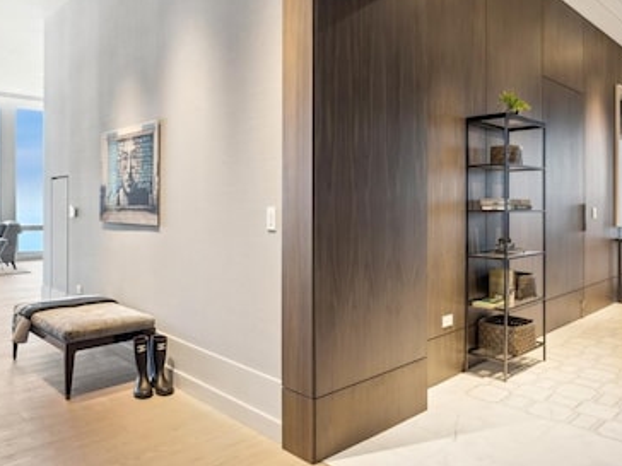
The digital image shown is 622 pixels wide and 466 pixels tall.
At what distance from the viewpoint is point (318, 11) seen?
2594 millimetres

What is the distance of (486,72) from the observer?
405cm

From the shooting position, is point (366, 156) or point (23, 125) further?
point (23, 125)

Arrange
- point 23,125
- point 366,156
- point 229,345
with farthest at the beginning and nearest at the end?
point 23,125
point 229,345
point 366,156

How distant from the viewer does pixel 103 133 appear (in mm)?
5026

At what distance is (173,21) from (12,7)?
364 cm

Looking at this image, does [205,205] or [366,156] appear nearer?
[366,156]

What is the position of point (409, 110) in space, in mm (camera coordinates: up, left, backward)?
(734, -592, -3028)

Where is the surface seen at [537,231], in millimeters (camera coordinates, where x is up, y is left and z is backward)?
(16, -2156, -4721)

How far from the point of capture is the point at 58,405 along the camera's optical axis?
364 cm

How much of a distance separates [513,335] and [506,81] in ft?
7.04

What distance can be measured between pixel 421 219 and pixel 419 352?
0.81 metres

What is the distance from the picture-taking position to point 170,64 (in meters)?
3.98

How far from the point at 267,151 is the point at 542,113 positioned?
3075 mm

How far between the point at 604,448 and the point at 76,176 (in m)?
5.24

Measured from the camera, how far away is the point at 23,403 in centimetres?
370

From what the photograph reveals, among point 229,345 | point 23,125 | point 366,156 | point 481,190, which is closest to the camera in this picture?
point 366,156

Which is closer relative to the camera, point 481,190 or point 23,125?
point 481,190

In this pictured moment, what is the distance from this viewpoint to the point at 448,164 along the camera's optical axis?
3.75 m

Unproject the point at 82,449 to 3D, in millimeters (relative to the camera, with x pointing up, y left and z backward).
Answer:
(-1116, 1153, -2982)

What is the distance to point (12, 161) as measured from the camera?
13.0 meters

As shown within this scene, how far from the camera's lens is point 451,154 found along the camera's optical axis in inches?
149

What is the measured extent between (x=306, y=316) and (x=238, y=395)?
2.95ft
